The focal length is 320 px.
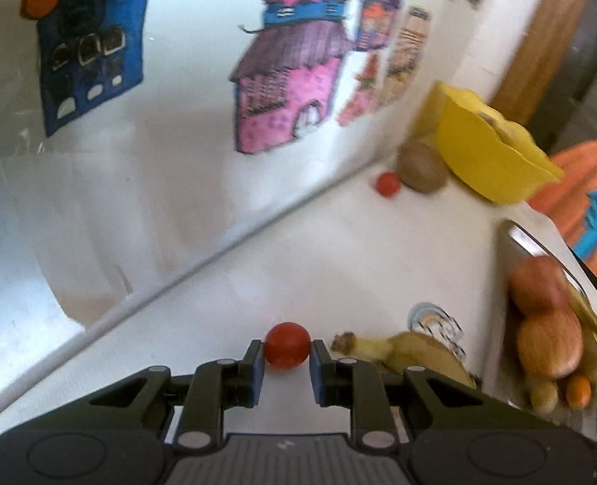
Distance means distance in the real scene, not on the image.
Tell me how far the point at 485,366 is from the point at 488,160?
0.248 meters

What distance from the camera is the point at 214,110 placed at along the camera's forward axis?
121mm

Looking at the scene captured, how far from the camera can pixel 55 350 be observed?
122mm

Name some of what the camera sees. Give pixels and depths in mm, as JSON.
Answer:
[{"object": "small red cherry tomato", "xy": [287, 344], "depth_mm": 147}, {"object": "banana", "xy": [412, 352], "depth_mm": 164}, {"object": "tray", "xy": [513, 233], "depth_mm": 348}]

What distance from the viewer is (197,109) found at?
114 mm

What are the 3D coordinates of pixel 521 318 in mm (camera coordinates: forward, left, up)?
(255, -229, -70)

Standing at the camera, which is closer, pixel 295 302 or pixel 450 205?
pixel 295 302

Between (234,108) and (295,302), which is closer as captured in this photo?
(234,108)

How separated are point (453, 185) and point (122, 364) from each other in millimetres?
415

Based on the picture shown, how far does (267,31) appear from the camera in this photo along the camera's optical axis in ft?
0.363

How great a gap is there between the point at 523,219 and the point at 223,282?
460 millimetres

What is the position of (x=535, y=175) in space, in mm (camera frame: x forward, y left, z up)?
(301, -292, 91)

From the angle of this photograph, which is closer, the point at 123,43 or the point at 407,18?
the point at 123,43

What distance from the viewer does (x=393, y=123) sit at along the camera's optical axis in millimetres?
322

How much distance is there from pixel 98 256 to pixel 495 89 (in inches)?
23.30

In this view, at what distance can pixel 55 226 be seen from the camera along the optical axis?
0.085 m

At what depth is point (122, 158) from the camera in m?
0.098

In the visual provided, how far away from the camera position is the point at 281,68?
0.133 metres
